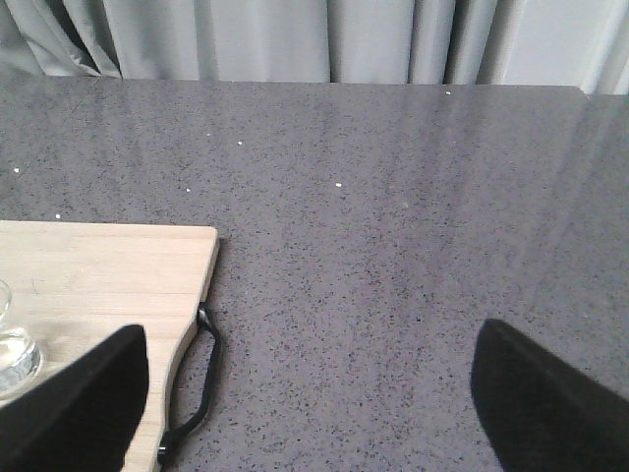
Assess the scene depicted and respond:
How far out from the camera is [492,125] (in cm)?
60.3

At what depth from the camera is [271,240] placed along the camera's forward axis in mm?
437

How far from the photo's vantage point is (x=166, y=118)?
601 millimetres

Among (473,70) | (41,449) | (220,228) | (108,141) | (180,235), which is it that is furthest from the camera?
(473,70)

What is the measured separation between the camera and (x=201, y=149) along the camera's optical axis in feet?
1.803

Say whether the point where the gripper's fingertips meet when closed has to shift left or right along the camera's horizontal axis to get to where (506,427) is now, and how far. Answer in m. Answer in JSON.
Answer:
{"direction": "right", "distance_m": 0.039}

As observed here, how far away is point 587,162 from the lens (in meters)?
0.543

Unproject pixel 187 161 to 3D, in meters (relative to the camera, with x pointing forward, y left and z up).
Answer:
(0.530, 0.144, 0.070)

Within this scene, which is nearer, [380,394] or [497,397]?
[497,397]

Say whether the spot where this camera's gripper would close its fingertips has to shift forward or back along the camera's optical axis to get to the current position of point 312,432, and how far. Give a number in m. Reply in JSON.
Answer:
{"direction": "forward", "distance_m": 0.185}

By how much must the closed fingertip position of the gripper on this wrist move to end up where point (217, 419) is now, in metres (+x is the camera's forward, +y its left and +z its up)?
(0.191, 0.065, -0.091)

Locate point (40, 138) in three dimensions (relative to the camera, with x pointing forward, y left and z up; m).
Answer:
(0.560, 0.320, 0.101)

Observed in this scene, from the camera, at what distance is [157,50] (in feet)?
2.212

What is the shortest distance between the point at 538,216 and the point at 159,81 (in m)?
0.522

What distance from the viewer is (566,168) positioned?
533 millimetres

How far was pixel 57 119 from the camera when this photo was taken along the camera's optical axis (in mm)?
593

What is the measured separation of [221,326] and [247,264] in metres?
0.068

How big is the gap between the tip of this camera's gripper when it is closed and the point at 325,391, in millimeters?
222

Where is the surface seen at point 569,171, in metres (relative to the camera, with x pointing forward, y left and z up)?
(0.528, -0.274, 0.059)

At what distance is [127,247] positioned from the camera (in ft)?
1.314

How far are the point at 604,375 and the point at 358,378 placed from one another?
17.2cm

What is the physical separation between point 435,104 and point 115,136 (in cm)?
40.6

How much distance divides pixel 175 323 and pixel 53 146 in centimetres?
32.6

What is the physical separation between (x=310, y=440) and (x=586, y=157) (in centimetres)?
44.9

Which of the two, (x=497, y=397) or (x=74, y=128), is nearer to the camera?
(x=497, y=397)

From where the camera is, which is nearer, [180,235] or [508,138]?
[180,235]

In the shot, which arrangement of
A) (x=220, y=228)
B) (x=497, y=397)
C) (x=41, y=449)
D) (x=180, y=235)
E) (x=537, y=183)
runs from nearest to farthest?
(x=41, y=449) → (x=497, y=397) → (x=180, y=235) → (x=220, y=228) → (x=537, y=183)
